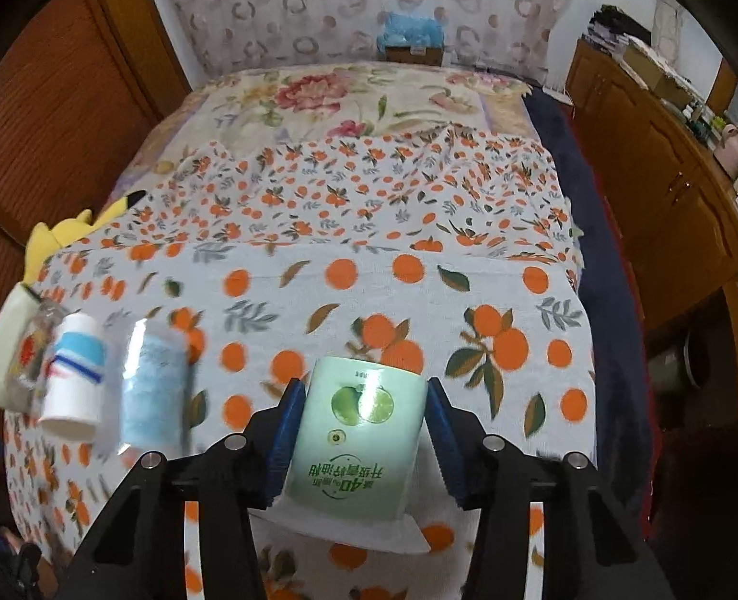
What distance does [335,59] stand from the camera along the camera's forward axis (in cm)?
98.4

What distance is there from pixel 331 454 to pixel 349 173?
24.27 inches

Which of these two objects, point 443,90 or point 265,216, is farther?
point 443,90

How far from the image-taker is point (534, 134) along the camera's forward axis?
67.5 cm

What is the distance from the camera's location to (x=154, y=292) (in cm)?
19.4

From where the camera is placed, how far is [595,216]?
53.9 centimetres

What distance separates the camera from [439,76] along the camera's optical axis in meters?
0.826

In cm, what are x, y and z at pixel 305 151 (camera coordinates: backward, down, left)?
(-64.5, -36.3, 15.3)

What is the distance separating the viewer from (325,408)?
0.306 ft

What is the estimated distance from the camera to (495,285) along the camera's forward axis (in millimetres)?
180

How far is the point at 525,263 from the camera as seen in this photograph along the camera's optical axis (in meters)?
0.186

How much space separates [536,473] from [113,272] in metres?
0.340

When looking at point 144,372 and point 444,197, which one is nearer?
point 144,372

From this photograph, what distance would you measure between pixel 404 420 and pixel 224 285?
0.521ft

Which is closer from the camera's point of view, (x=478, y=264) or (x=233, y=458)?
(x=233, y=458)

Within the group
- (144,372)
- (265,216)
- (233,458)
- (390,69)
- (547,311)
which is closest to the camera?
(233,458)

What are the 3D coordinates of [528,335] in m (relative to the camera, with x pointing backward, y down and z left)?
(-0.165, 0.021, -0.100)

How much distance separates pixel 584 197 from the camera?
1.847 ft

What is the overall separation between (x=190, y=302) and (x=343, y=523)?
0.181 m

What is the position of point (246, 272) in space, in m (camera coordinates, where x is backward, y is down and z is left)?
(-0.194, -0.020, 0.086)

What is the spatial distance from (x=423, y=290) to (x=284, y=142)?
69.0 cm

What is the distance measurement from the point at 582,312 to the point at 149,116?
143.5 centimetres

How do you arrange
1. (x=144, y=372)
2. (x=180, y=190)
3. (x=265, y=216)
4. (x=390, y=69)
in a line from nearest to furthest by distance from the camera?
(x=144, y=372) < (x=265, y=216) < (x=180, y=190) < (x=390, y=69)
